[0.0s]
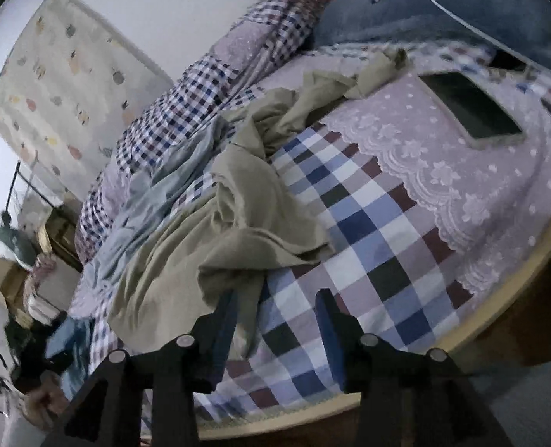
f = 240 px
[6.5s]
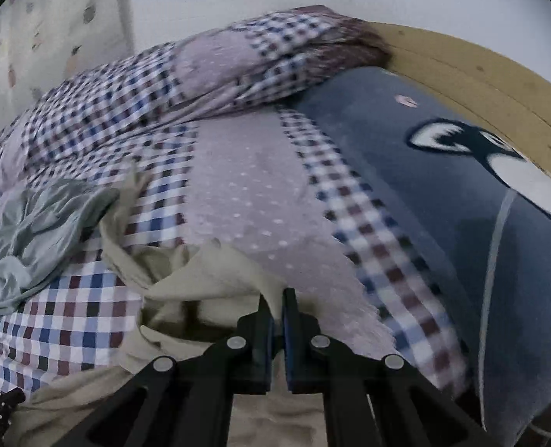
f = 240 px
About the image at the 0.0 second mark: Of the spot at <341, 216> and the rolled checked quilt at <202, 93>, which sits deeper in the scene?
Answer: rolled checked quilt at <202, 93>
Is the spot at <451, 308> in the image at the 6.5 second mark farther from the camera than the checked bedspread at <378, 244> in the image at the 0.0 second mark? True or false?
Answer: True
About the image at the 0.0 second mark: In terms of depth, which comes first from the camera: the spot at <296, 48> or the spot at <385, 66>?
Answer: spot at <385, 66>
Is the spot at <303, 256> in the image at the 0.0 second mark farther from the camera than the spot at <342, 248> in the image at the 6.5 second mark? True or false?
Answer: False
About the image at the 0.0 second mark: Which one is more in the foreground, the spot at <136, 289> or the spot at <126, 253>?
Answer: spot at <136, 289>
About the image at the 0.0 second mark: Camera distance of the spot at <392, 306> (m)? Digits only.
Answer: 0.146
